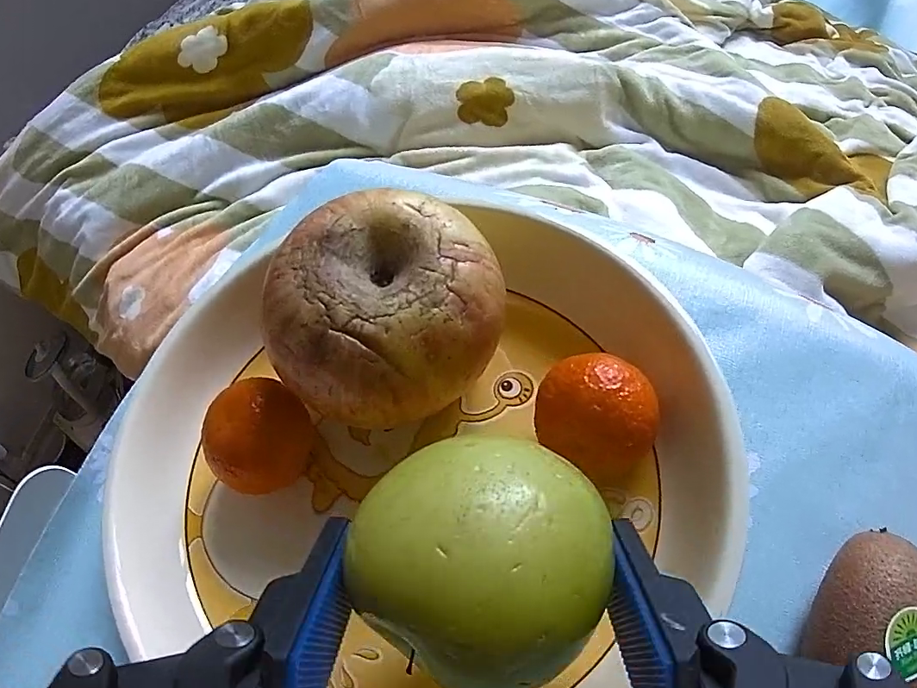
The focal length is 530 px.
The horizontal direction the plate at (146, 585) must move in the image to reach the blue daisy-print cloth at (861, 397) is right.
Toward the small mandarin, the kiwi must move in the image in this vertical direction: up.
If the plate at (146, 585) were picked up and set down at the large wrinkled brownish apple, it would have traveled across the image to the right.
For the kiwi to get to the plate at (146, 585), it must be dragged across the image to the left.
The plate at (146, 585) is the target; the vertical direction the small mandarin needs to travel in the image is down.
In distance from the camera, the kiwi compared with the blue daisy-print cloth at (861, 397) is closer.
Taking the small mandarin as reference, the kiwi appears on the right side in the photo.
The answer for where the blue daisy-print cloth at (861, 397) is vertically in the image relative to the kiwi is up.
